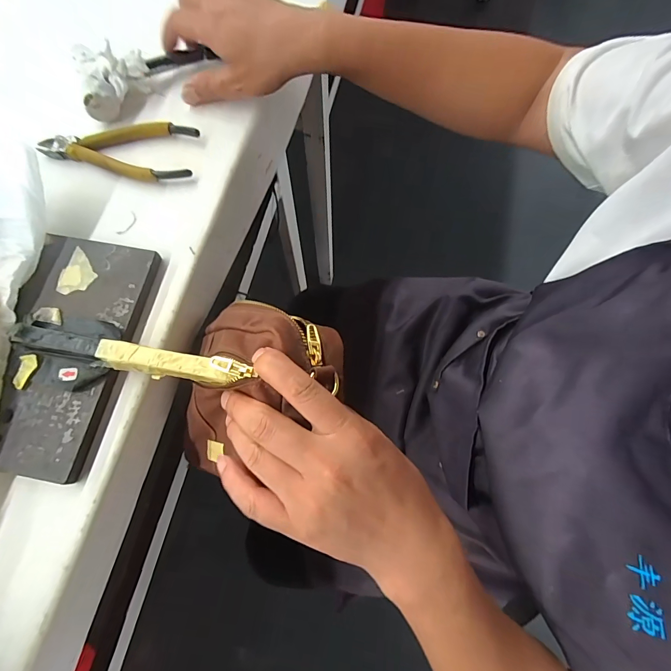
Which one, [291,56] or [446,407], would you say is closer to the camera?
[291,56]

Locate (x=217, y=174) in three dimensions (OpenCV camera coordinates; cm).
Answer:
(-11.0, -15.0, 33.4)

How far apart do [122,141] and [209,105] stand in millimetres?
88

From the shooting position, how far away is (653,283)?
0.717 feet

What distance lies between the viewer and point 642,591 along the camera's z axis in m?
0.206

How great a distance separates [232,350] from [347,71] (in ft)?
0.877

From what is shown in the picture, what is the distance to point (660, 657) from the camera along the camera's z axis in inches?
7.46

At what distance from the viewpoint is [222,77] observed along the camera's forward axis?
32.2 cm

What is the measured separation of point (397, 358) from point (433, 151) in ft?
1.028

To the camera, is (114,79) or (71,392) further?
(114,79)

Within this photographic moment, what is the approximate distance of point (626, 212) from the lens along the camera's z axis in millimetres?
257

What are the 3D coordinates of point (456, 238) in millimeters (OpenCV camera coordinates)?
(224, -179, 662)

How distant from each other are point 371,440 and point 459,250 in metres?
0.560

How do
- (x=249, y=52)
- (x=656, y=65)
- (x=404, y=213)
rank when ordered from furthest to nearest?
(x=404, y=213) → (x=249, y=52) → (x=656, y=65)

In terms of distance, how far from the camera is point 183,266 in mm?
297

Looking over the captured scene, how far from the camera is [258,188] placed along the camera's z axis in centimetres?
35.8

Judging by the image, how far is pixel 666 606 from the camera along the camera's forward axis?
0.194 m

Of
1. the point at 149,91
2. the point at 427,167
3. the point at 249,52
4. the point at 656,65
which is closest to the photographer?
the point at 656,65

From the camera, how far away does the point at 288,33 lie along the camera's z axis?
29.9 cm

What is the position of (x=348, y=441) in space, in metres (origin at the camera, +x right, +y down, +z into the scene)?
(0.008, 0.060, 0.204)

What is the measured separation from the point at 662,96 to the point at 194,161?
35.5cm

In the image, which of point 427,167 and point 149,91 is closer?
point 149,91

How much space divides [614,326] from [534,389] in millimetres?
72
